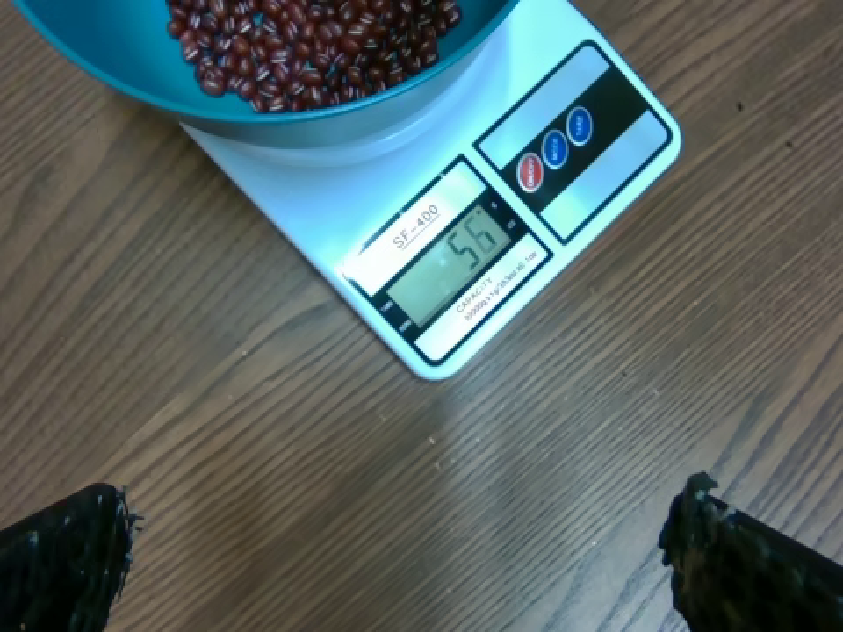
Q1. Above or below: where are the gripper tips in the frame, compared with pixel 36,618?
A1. Above

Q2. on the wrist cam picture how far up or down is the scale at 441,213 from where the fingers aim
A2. 10 millimetres up

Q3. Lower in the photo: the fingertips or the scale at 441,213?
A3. The fingertips

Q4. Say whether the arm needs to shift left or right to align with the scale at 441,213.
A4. Right

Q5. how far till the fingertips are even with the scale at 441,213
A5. 152 millimetres

